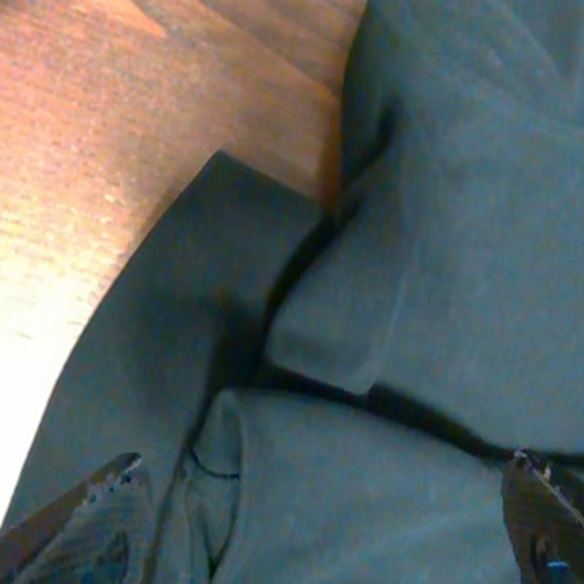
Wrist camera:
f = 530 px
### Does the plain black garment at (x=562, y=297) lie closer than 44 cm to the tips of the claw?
yep

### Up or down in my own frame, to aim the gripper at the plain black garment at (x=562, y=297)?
down

